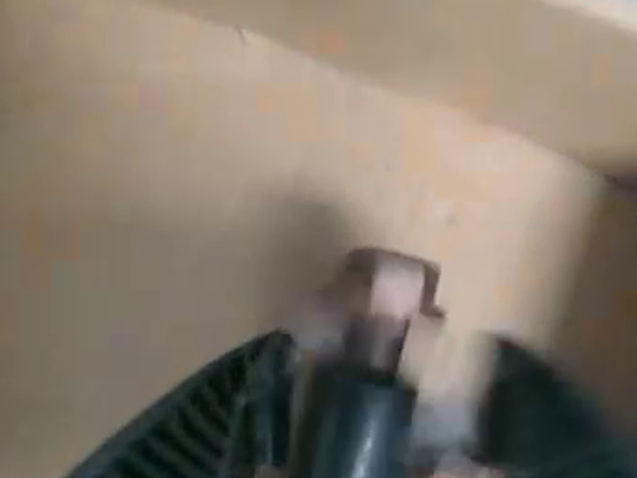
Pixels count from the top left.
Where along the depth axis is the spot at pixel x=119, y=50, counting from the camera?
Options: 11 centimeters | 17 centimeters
17 centimeters
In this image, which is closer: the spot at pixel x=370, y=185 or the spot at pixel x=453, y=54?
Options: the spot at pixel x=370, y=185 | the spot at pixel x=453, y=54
the spot at pixel x=453, y=54
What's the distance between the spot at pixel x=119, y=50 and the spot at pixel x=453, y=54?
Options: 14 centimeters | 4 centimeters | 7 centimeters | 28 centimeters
7 centimeters
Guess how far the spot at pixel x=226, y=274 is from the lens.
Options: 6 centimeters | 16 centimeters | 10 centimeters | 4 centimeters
16 centimeters
